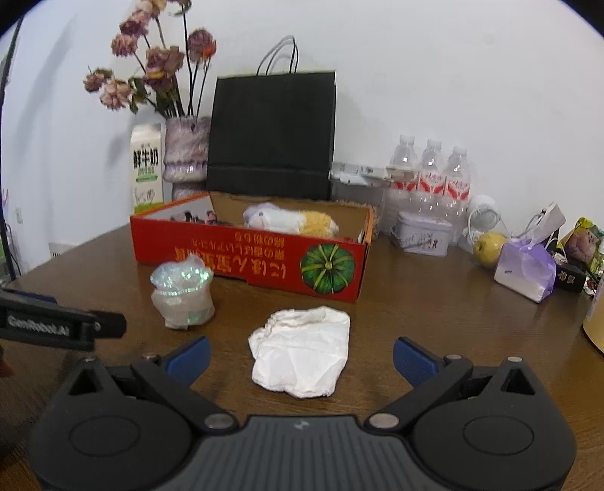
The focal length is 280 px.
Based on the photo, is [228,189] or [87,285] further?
[228,189]

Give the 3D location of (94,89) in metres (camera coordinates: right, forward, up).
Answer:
(-0.515, 0.434, 0.453)

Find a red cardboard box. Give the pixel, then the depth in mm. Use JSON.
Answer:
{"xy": [249, 261], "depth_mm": 320}

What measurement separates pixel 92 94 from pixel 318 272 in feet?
3.275

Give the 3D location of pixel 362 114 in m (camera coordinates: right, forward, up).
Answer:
(0.131, 0.540, 0.350)

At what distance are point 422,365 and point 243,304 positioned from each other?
222 mm

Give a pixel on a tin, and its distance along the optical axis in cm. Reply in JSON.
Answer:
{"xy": [423, 236], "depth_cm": 48.5}

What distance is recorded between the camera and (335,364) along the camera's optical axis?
0.669 ft

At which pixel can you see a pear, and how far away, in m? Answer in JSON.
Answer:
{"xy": [489, 244], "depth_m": 0.426}

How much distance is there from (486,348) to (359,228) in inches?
12.49

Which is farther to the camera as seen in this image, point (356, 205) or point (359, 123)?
point (359, 123)

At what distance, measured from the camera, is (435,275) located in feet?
1.323

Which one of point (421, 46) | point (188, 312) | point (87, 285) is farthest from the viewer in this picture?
point (421, 46)

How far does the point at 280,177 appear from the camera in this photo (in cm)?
51.5

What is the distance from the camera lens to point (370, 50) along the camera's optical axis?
1.543 ft

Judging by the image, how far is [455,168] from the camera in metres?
0.514

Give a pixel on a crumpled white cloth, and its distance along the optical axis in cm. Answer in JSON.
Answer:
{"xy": [302, 349], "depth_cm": 21.3}

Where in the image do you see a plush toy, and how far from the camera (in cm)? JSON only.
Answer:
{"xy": [291, 221], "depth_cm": 35.5}

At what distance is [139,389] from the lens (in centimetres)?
7.3

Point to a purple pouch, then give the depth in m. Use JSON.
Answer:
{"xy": [527, 272], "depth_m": 0.343}

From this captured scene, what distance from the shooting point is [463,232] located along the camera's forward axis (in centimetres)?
55.6

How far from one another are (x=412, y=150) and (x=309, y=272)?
1.336 ft

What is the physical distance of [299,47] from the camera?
1.627 ft
